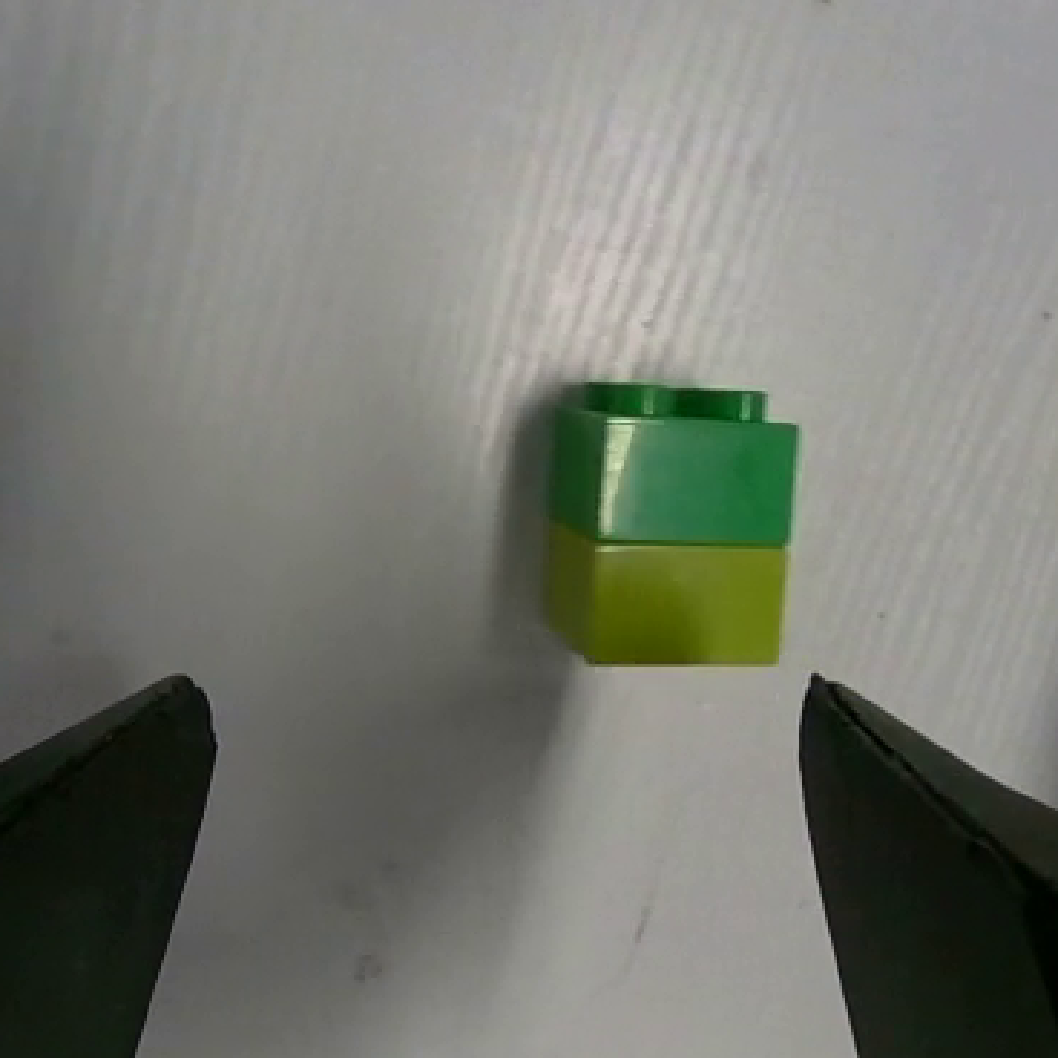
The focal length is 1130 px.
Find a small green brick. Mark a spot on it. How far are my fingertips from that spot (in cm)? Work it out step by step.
Where the fingertips would meet: at (502, 705), depth ~ 14.9 cm
Small green brick: at (654, 464), depth ~ 16.8 cm
Forward = object depth - fingertip depth = 16.8 - 14.9 = 1.9 cm
Right of the fingertips ~ 2.2 cm
Down from the fingertips ~ -3.4 cm
Distance = sqrt(forward**2 + right**2 + down**2) = sqrt(1.9**2 + 2.2**2 + (-3.4)**2) = 4.5 cm
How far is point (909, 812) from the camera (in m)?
0.10
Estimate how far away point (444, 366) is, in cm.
18.9
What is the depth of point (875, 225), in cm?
20.2
